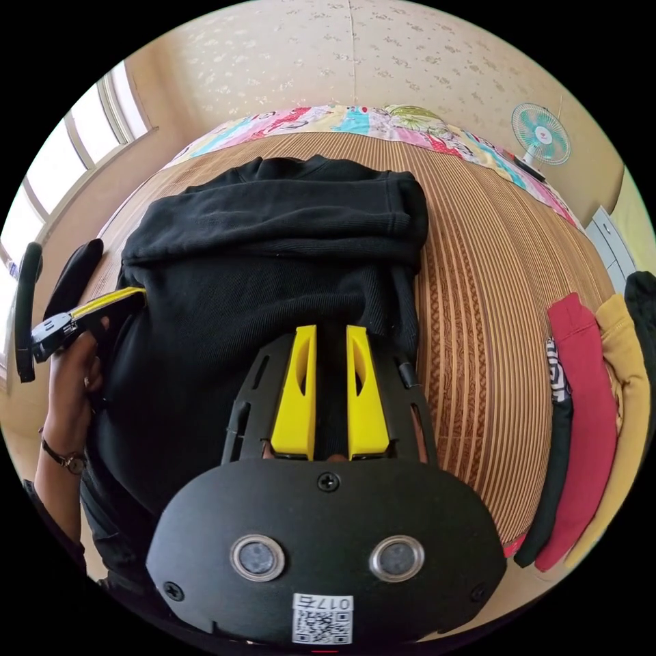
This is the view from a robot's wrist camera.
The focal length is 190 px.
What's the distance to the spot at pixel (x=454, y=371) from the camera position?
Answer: 14.8cm
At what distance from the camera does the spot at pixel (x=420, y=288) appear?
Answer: 18.0cm
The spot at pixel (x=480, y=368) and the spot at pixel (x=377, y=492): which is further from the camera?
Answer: the spot at pixel (x=480, y=368)
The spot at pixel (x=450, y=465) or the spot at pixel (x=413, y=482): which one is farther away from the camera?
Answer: the spot at pixel (x=450, y=465)
